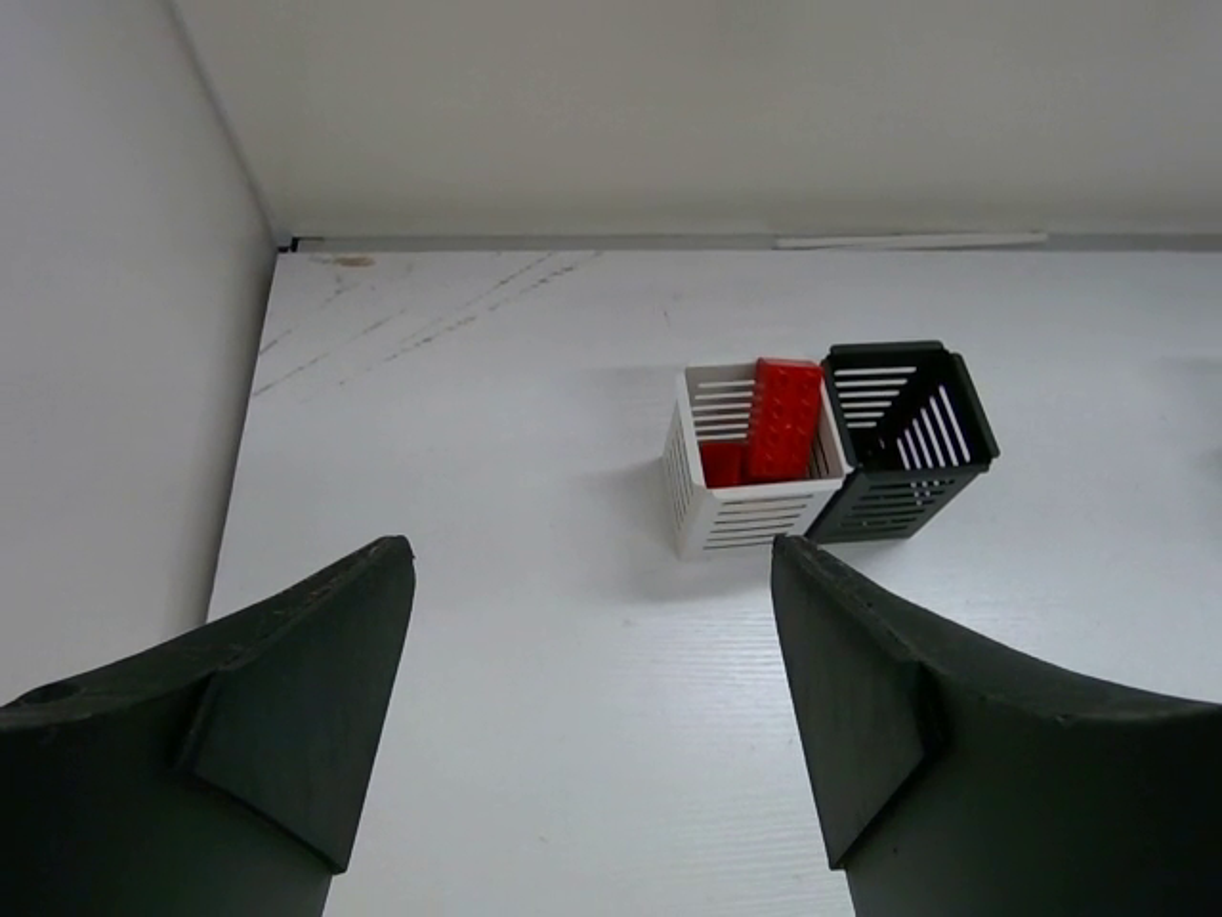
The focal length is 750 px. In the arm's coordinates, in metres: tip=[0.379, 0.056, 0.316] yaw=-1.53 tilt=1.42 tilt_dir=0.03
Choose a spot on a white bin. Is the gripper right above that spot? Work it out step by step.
White bin: at (728, 520)
Going straight down, the gripper lands at: (576, 774)
Gap right in the image ≈ 0.082 m
Gap up in the image ≈ 0.125 m
Image right, in the arm's axes = (cos(yaw), sin(yaw)) = (cos(-1.53), sin(-1.53)) = (0.041, -0.999)
Image up, in the arm's axes = (-sin(yaw), cos(yaw)) = (0.999, 0.041)
Move = gap right × image right + gap up × image up = 0.082 × (0.041, -0.999) + 0.125 × (0.999, 0.041) = (0.128, -0.077) m
New position = tip + move = (0.379, 0.056) + (0.128, -0.077) = (0.507, -0.021) m
Length of the move = √(0.128² + (-0.077)²) = 0.149 m
Lined up (within 0.02 m)? 0.149 ≥ 0.02, so no
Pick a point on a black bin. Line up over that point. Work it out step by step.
Black bin: at (905, 405)
Going straight down, the gripper lands at: (576, 774)
Gap right in the image ≈ 0.206 m
Gap up in the image ≈ 0.211 m
Image right, in the arm's axes = (cos(yaw), sin(yaw)) = (cos(-1.53), sin(-1.53)) = (0.041, -0.999)
Image up, in the arm's axes = (-sin(yaw), cos(yaw)) = (0.999, 0.041)
Move = gap right × image right + gap up × image up = 0.206 × (0.041, -0.999) + 0.211 × (0.999, 0.041) = (0.219, -0.197) m
New position = tip + move = (0.379, 0.056) + (0.219, -0.197) = (0.598, -0.141) m
Length of the move = √(0.219² + (-0.197)²) = 0.295 m
Already lined up (within 0.02 m)? 0.295 ≥ 0.02, so no
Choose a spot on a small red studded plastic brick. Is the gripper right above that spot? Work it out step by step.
Small red studded plastic brick: at (783, 421)
Going straight down, the gripper lands at: (576, 774)
Gap right in the image ≈ 0.110 m
Gap up in the image ≈ 0.167 m
Image right, in the arm's axes = (cos(yaw), sin(yaw)) = (cos(-1.53), sin(-1.53)) = (0.041, -0.999)
Image up, in the arm's axes = (-sin(yaw), cos(yaw)) = (0.999, 0.041)
Move = gap right × image right + gap up × image up = 0.110 × (0.041, -0.999) + 0.167 × (0.999, 0.041) = (0.171, -0.103) m
New position = tip + move = (0.379, 0.056) + (0.171, -0.103) = (0.550, -0.047) m
Length of the move = √(0.171² + (-0.103)²) = 0.200 m
Lined up (within 0.02 m)? 0.200 ≥ 0.02, so no
